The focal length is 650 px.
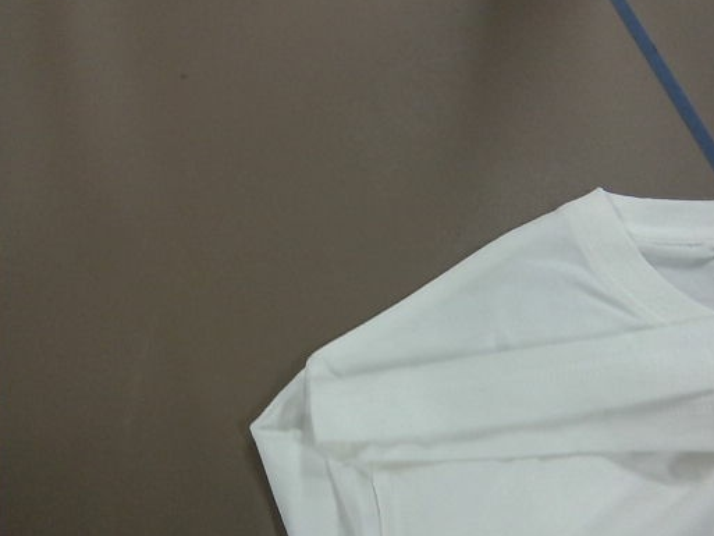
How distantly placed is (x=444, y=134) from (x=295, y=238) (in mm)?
107

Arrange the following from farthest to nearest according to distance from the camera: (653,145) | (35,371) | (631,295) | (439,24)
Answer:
(439,24) > (653,145) > (631,295) > (35,371)

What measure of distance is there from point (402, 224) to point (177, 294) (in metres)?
0.121

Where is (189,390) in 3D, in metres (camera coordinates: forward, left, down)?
(0.296, 0.078, 0.057)

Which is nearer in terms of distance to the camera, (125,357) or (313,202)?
(125,357)

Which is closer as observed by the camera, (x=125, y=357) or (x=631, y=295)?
(x=125, y=357)

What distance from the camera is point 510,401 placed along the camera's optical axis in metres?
0.299

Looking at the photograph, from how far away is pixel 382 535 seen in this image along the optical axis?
26.9 cm

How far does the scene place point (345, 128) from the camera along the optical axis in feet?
1.220

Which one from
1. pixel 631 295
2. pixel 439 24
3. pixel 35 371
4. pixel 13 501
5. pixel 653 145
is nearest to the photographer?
pixel 13 501

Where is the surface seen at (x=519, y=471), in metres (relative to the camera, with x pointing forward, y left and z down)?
(0.284, -0.071, 0.089)

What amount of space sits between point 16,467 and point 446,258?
22.5 cm

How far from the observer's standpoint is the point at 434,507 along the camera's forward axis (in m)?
0.275

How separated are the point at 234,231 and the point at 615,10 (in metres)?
0.281

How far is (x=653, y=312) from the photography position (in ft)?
1.062

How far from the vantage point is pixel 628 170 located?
363 mm

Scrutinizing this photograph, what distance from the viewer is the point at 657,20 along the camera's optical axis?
0.420 meters

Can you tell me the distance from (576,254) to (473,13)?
177 mm

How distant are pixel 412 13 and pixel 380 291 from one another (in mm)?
196

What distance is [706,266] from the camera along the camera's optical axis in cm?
33.7

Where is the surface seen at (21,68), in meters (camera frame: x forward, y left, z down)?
(0.384, 0.201, -0.120)

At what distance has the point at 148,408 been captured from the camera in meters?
0.291

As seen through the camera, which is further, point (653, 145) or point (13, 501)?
point (653, 145)
